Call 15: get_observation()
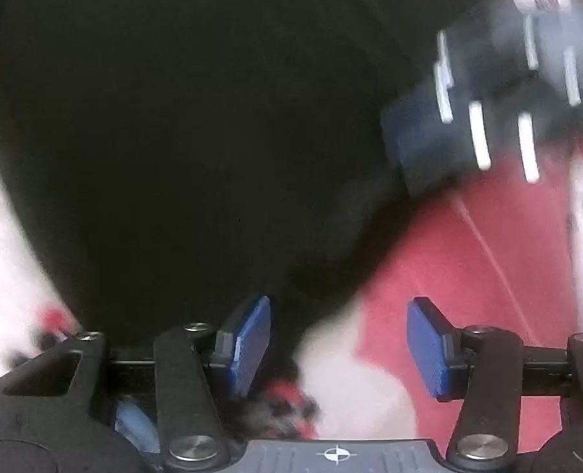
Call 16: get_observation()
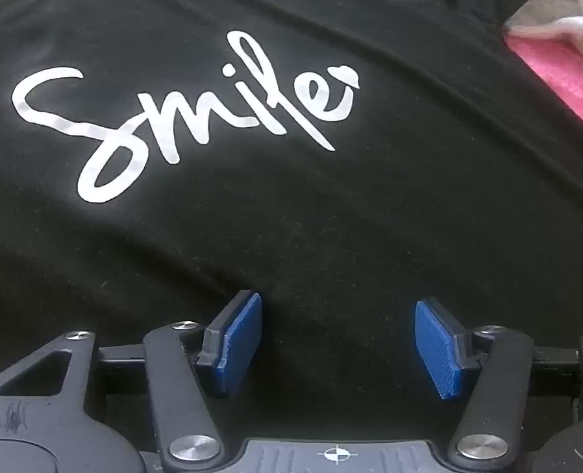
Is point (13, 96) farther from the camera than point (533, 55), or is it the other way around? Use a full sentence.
Out of point (13, 96) and point (533, 55), the one further from the camera is point (533, 55).

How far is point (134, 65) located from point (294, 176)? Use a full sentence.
Point (294, 176) lies at a distance from point (134, 65) of about 9.9 cm.

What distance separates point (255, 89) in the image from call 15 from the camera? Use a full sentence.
From where the picture was taken, point (255, 89) in the image from call 15 is about 22.6 cm away.

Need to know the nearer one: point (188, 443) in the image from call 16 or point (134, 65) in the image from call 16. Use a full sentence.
Measured from the camera, the closer of point (188, 443) in the image from call 16 and point (134, 65) in the image from call 16 is point (188, 443) in the image from call 16.

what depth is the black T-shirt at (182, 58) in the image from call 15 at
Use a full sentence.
The black T-shirt at (182, 58) in the image from call 15 is at a depth of 21.0 cm.

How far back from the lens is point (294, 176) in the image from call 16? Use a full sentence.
From where the picture was taken, point (294, 176) in the image from call 16 is about 19.8 cm away.

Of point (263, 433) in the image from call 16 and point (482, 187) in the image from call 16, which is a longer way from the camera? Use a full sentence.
Seen from the camera, of point (263, 433) in the image from call 16 and point (482, 187) in the image from call 16 the further one is point (482, 187) in the image from call 16.

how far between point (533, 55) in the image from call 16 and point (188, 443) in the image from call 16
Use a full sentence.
The segment joining point (533, 55) in the image from call 16 and point (188, 443) in the image from call 16 has a length of 38.4 cm.

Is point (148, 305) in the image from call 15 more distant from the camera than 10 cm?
yep

